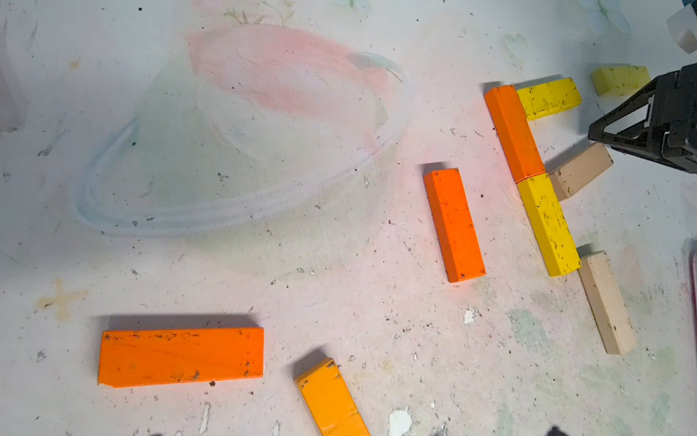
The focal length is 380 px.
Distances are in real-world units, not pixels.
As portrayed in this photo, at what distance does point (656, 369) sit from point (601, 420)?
98 millimetres

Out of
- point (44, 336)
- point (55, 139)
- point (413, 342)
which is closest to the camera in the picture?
point (44, 336)

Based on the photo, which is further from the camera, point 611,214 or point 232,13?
point 611,214

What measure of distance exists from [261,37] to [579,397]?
399 mm

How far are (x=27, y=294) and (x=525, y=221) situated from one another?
0.38 meters

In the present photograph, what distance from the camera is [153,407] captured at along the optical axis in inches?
8.83

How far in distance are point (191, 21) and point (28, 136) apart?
0.13 metres

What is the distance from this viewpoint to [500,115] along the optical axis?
0.36 m

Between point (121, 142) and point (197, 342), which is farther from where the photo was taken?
point (121, 142)

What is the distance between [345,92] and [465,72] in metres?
0.14

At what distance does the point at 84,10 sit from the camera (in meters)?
0.26

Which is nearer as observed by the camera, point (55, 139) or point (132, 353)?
point (132, 353)

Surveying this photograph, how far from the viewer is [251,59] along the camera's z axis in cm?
29.5

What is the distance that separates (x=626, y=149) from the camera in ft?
1.12

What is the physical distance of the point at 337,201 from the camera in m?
0.29

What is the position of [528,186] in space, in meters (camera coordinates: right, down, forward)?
(0.168, -0.026, 0.349)

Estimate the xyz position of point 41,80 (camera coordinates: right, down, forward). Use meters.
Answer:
(-0.193, -0.081, 0.242)

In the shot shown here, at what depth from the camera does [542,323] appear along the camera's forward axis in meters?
0.34

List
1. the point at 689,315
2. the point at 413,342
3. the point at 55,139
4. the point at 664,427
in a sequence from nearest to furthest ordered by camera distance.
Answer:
the point at 55,139
the point at 413,342
the point at 664,427
the point at 689,315

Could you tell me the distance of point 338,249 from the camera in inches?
11.20

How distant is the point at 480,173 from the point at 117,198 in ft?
0.96

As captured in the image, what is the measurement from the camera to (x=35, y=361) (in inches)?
8.28

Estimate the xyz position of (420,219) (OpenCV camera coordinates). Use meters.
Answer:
(0.061, 0.002, 0.316)
